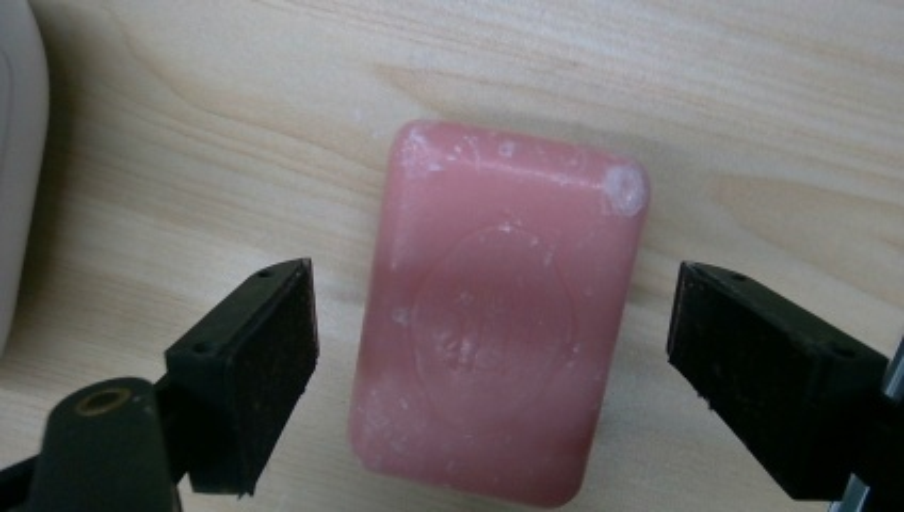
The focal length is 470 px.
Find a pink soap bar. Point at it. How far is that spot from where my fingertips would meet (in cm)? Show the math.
Where the fingertips would meet: pixel (487, 282), depth ≈ 11.2 cm
Pink soap bar: pixel (517, 208), depth ≈ 7.7 cm
Forward = object depth - fingertip depth = 7.7 - 11.2 = -3.5 cm
Right of the fingertips ≈ 0.2 cm
Down from the fingertips ≈ -1.4 cm
Straight-line distance = sqrt(forward^2 + right^2 + down^2) = sqrt((-3.5)^2 + 0.2^2 + (-1.4)^2) = 3.8 cm
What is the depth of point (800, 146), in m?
0.11
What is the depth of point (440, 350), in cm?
8.0
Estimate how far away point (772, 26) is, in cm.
10.9
